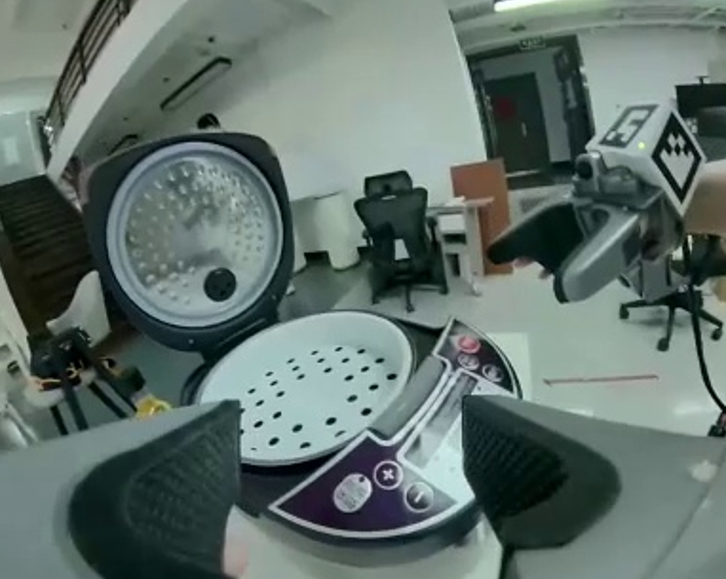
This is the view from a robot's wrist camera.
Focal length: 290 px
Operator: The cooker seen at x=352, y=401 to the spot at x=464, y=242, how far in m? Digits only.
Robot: 2.13
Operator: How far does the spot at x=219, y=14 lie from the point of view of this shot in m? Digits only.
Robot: 1.64
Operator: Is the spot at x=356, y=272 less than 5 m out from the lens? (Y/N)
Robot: Y.
